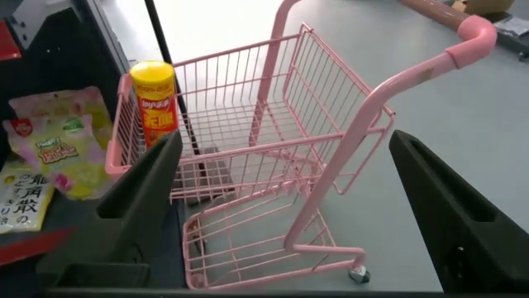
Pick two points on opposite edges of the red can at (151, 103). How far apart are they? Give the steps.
Real size ≈ 6.4 cm
Edge pixels: (138, 106), (175, 98)
Apparent size = √((175 − 138)² + (106 − 98)²) = 38 px
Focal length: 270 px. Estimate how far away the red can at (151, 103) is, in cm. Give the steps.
Distance from the camera = focal length × real size ÷ apparent size = 270 × 6.4 ÷ 38 = 45.5 cm
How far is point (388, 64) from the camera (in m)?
2.175
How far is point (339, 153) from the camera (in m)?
0.452
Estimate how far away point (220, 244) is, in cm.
106.2
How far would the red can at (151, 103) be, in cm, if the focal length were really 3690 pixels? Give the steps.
Distance from the camera = focal length × real size ÷ apparent size = 3690 × 6.4 ÷ 38 = 621.5 cm
